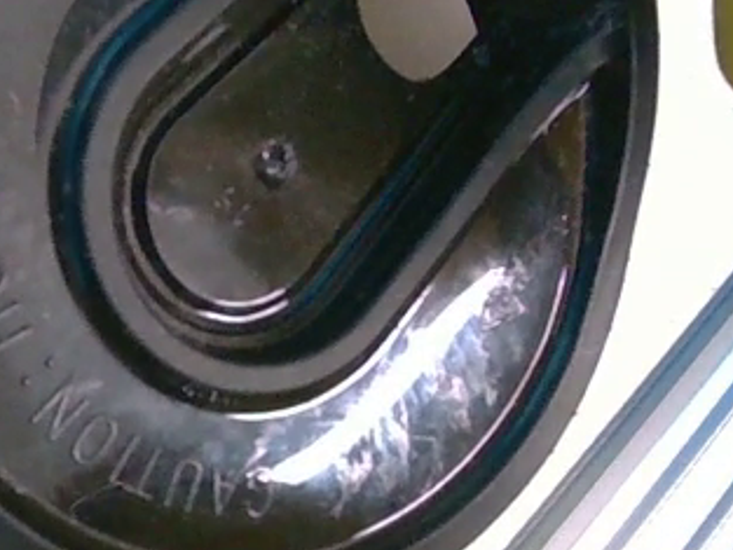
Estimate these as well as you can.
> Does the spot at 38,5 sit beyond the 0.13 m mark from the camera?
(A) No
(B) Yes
A
